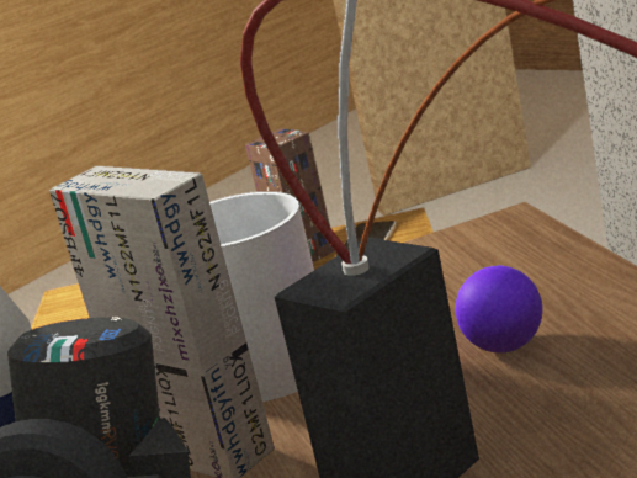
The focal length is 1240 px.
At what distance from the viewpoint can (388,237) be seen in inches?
77.91

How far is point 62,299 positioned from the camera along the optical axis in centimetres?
204.3

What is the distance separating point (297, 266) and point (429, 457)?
7.40 inches

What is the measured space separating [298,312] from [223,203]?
0.806 ft

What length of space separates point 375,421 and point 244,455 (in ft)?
0.45

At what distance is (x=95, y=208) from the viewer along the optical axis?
71.0 centimetres

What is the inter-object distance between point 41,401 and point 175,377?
0.14m

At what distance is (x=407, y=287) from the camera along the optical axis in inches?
25.15

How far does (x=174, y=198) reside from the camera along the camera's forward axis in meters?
0.68

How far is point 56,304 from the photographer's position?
2.03 m

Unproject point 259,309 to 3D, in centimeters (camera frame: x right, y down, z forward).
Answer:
(-3.8, 4.5, 80.0)

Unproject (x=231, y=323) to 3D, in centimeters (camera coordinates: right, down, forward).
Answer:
(-5.1, 4.9, 72.5)

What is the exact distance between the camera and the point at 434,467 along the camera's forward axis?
2.206ft

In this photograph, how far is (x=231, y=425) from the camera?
732 millimetres
